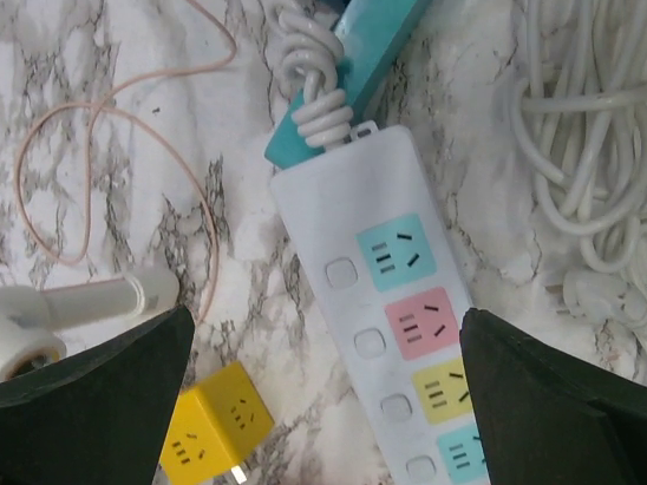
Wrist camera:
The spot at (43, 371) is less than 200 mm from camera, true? Yes.
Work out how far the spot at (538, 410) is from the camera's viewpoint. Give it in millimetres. 89 mm.
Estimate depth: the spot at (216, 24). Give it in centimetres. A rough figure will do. 34 cm.
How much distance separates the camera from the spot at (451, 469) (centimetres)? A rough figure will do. 26 cm.
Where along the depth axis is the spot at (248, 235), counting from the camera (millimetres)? 344 mm.
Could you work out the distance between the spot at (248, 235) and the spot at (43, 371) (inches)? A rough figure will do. 10 in.
